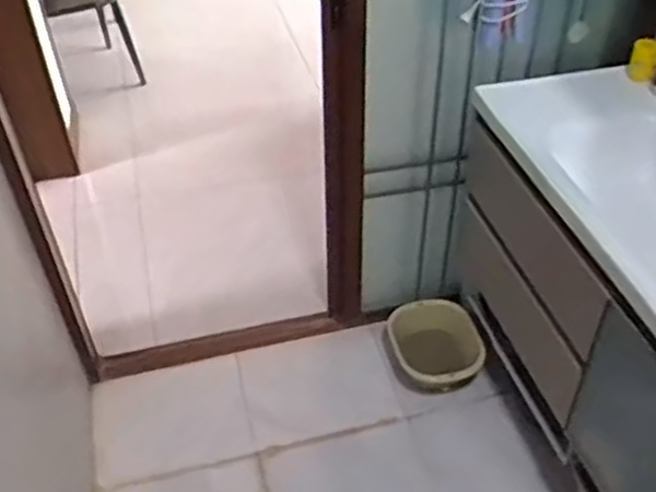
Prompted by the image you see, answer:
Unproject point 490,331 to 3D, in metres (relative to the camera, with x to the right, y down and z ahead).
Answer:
(0.428, 0.226, 1.871)

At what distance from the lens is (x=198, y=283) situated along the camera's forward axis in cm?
261.8

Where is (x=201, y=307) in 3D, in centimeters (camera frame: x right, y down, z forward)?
(-43.9, 22.1, 261.0)

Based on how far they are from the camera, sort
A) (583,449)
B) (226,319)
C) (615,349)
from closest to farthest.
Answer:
(615,349) → (583,449) → (226,319)

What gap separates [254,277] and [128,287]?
0.44 metres

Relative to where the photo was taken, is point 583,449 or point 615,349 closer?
point 615,349

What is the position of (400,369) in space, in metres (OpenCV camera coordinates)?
(0.195, 0.327, 1.908)

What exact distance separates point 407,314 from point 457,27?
0.76 m

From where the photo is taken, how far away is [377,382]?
1.92m

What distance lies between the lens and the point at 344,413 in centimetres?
191.4

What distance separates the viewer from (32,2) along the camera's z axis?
240.6 cm

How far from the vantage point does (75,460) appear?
5.575 ft

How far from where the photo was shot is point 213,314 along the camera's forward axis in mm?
2606

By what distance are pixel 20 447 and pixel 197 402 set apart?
0.49 m

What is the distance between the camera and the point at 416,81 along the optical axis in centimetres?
169.4

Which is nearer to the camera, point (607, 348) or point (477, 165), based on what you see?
point (607, 348)

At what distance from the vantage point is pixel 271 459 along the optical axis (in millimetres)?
1755

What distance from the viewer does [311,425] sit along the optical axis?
190.5 centimetres

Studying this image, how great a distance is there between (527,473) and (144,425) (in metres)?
0.98

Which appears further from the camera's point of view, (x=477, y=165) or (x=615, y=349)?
(x=477, y=165)

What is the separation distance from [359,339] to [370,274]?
21.4 centimetres

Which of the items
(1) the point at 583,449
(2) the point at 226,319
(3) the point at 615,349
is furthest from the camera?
(2) the point at 226,319

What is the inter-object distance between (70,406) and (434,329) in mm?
921
